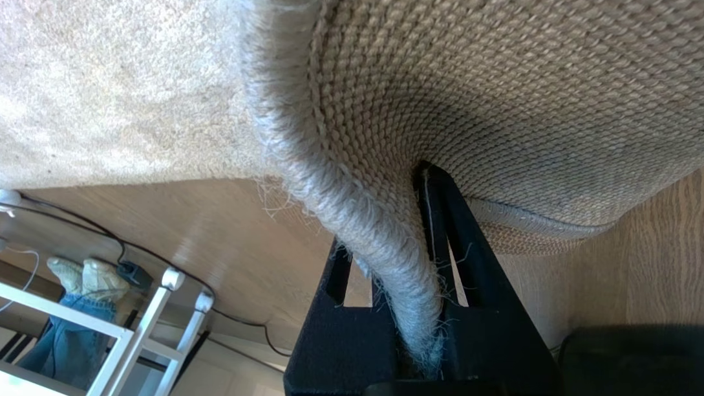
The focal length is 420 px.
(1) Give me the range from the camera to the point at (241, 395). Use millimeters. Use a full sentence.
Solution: The camera is separated from the point at (241, 395) by 2215 millimeters.
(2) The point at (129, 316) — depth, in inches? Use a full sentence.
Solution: In this image, the depth of the point at (129, 316) is roughly 50.9 inches.
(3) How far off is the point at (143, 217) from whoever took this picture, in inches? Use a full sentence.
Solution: The point at (143, 217) is at a depth of 28.5 inches.
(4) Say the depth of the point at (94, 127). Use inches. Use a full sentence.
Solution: From the viewpoint of this photo, the point at (94, 127) is 17.9 inches away.
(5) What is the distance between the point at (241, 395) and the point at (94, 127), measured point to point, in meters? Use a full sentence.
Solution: The straight-line distance between the point at (241, 395) and the point at (94, 127) is 2.105 meters.
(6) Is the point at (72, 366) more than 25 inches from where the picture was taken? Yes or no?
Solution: yes
